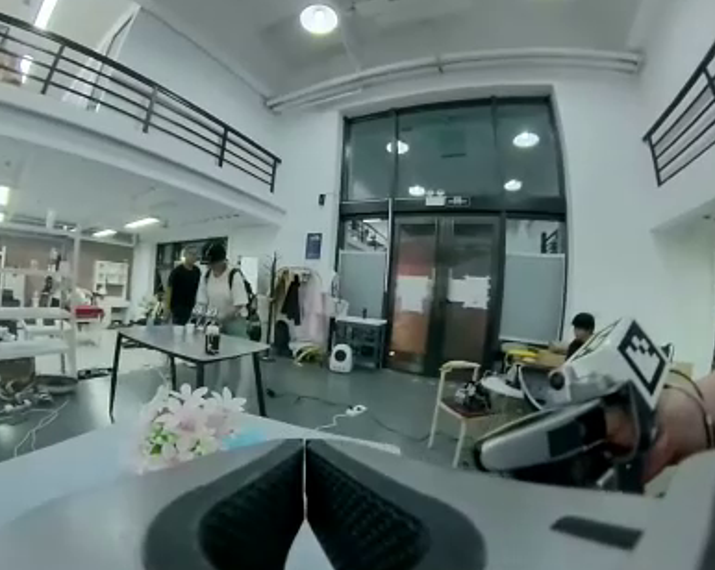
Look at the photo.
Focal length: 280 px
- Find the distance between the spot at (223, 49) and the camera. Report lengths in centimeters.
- 354.0 cm
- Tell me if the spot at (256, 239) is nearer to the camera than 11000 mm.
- yes
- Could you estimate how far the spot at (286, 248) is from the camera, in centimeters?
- 489.0 cm
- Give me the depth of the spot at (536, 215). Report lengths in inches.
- 150.9 in
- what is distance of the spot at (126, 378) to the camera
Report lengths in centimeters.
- 251.8 cm
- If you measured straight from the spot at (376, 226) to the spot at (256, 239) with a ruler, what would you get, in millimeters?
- 2313 mm
